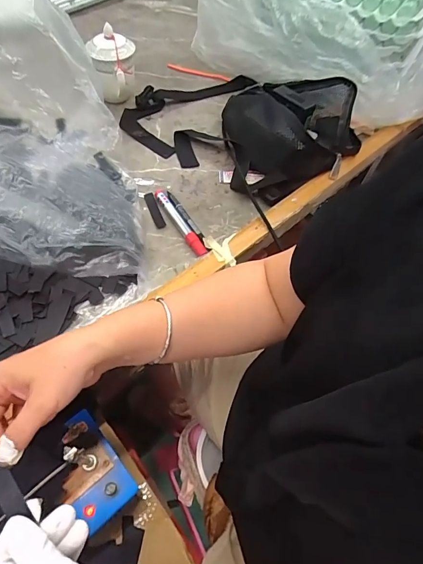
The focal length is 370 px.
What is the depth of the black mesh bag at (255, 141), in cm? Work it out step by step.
Edges: (118, 123), (280, 243)
Physical size across the view ≈ 35.1 cm
Apparent size = √((280 − 118)² + (243 − 123)²) = 202 px
Depth = focal length × physical size ÷ apparent size = 370 × 35.1 ÷ 202 = 64.3 cm
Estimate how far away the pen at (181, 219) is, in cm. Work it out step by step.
Edges: (158, 189), (205, 255)
Physical size across the view ≈ 11.9 cm
Apparent size = √((205 − 158)² + (255 − 189)²) = 81 px
Depth = focal length × physical size ÷ apparent size = 370 × 11.9 ÷ 81 = 54.4 cm
